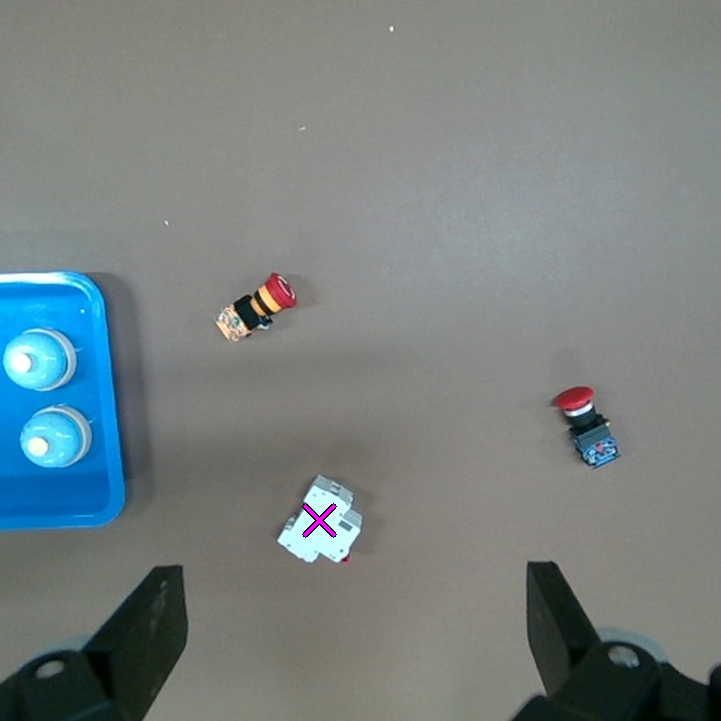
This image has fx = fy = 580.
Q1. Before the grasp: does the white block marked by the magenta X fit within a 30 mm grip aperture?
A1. no

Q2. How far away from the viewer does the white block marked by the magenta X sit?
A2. 592 mm

